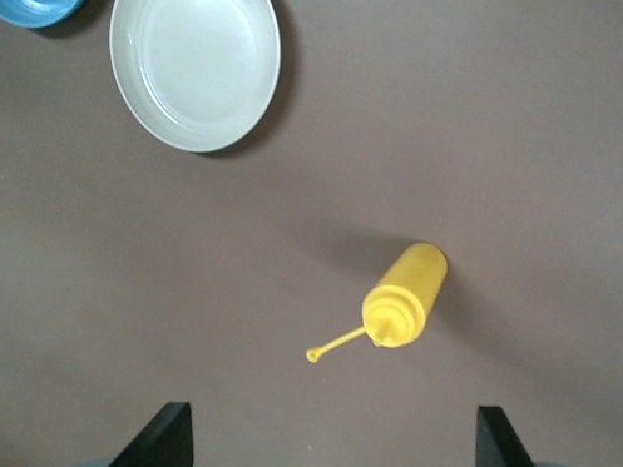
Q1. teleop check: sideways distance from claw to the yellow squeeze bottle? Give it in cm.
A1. right: 3.7 cm

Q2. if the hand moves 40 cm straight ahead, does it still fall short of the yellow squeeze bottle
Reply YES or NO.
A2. NO

